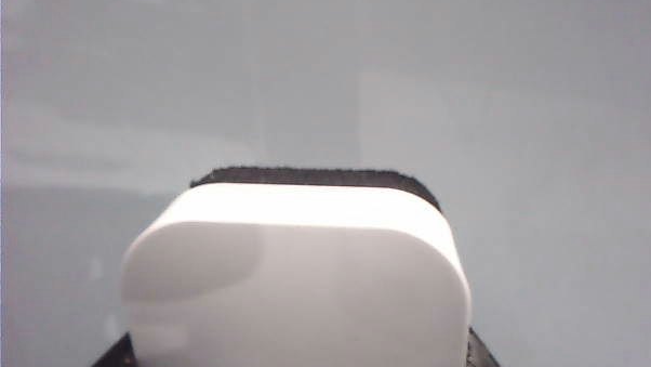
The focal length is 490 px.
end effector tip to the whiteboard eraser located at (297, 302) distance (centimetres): 1.5
